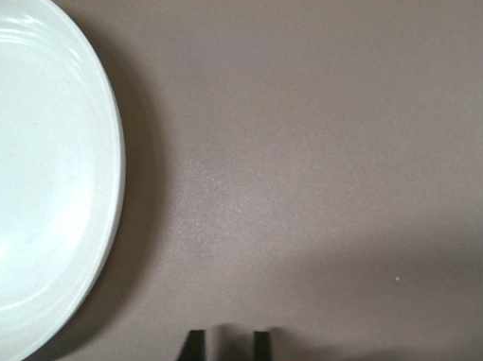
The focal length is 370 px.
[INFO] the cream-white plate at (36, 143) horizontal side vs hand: Left.
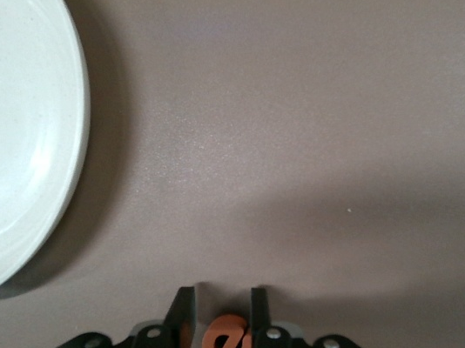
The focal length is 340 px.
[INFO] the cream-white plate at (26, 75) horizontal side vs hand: Left.
